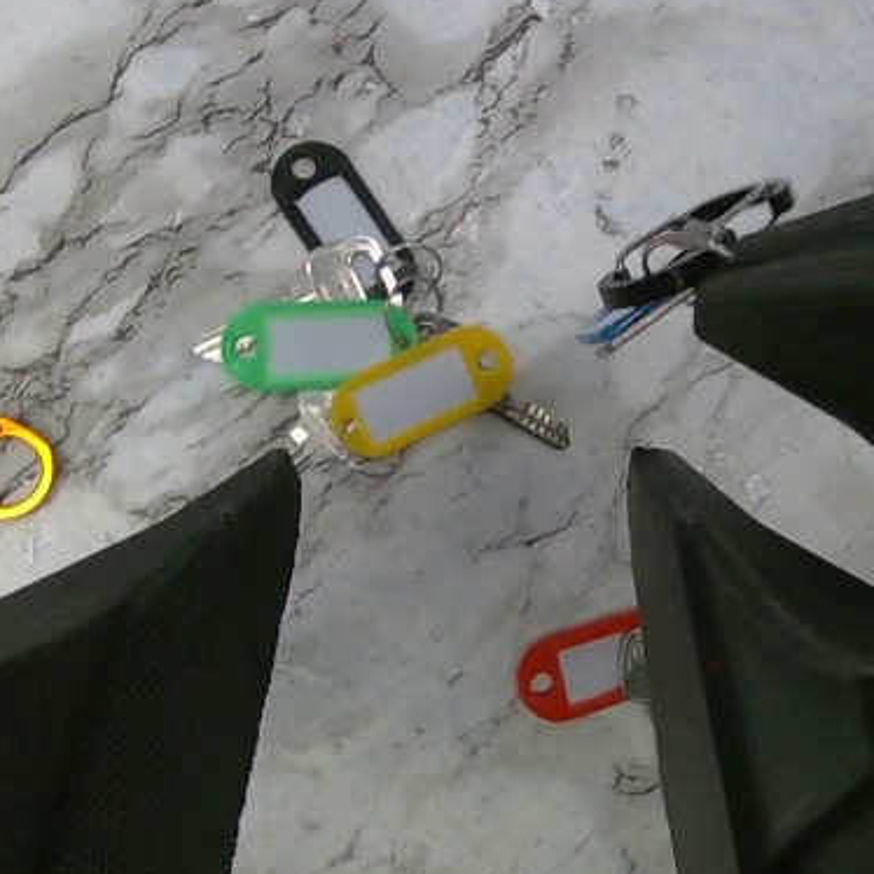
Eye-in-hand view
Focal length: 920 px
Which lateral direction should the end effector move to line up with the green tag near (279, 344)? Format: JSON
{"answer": "left"}
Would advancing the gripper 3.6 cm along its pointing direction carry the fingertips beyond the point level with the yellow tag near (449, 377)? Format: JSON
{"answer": false}
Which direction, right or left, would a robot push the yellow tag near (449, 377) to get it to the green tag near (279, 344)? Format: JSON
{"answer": "left"}
